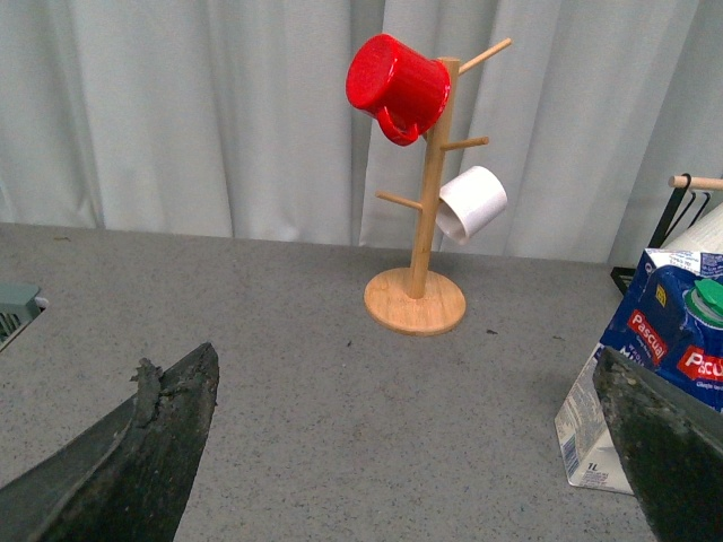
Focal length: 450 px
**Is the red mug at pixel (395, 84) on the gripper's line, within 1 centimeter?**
No

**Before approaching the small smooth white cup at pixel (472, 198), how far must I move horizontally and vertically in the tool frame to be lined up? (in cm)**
11.4 centimeters right and 10.6 centimeters down

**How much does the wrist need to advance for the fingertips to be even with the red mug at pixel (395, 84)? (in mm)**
326 millimeters

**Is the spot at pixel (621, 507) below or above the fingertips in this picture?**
Below

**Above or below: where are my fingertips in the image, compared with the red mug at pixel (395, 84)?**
Below

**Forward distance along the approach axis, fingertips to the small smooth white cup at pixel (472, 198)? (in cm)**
39.6 centimeters

